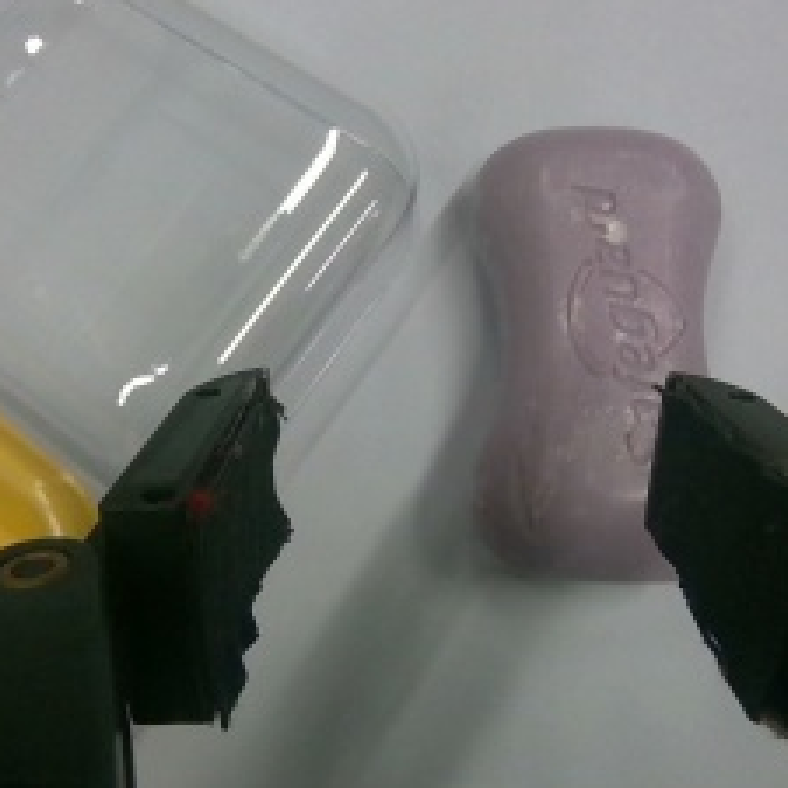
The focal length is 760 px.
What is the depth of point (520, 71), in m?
0.187
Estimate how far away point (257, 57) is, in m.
0.189
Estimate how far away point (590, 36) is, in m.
0.189
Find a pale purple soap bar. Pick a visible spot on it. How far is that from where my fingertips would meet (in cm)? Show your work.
Where the fingertips would meet: pixel (460, 457), depth ≈ 11.4 cm
Pale purple soap bar: pixel (600, 197), depth ≈ 14.4 cm
Forward = object depth − fingertip depth = 14.4 − 11.4 = 3.0 cm
Right of the fingertips ≈ 2.9 cm
Down from the fingertips ≈ -4.7 cm
Total distance = √(forward² + right² + down²) = √(3.0² + 2.9² + (-4.7)²) = 6.3 cm
